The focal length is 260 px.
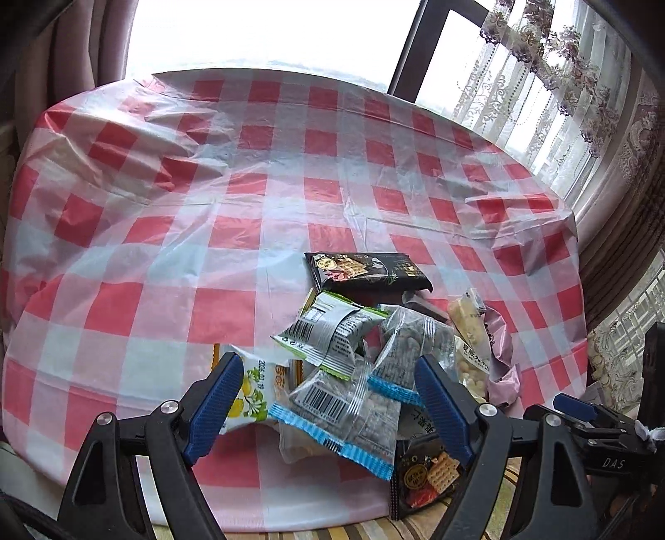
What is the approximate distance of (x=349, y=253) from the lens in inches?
10.75

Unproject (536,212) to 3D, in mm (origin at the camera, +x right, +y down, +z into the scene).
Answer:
(400, -143, 355)

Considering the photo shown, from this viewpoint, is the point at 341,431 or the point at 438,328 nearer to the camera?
the point at 341,431

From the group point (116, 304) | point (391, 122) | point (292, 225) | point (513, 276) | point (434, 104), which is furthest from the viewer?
point (434, 104)

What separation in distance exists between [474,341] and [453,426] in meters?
0.191

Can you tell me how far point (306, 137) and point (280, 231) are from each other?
0.220 meters

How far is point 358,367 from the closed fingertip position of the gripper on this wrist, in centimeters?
5.4

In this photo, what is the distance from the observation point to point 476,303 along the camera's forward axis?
268mm

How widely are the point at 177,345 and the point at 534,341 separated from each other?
44.1 cm

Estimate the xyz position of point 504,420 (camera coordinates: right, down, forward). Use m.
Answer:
(0.058, 0.043, 0.060)

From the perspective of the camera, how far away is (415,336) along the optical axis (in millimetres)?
189

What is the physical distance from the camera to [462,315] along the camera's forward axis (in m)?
0.246

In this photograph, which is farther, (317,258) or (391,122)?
(391,122)

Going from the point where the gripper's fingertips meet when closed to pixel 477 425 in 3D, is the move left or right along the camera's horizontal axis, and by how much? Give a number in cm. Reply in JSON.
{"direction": "right", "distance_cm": 4.7}

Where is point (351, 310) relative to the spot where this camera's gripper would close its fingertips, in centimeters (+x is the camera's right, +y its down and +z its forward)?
(1.8, -1.8, 5.9)

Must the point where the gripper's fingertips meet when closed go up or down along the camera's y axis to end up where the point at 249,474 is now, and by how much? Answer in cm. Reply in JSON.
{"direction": "down", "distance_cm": 9.1}

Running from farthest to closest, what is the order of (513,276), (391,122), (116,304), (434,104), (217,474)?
1. (434,104)
2. (391,122)
3. (513,276)
4. (116,304)
5. (217,474)

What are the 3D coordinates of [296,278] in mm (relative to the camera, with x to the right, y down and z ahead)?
(-31, -9, 250)

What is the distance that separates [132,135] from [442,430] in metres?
0.418

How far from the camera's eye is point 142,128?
0.232m

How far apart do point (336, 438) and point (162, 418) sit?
99 mm

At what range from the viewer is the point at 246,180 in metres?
0.339

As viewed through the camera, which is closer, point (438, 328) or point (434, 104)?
point (438, 328)

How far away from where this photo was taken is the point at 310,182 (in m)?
0.368

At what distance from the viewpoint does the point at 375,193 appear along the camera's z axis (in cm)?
39.0

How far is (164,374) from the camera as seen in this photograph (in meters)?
0.159

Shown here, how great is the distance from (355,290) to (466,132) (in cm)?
54.0
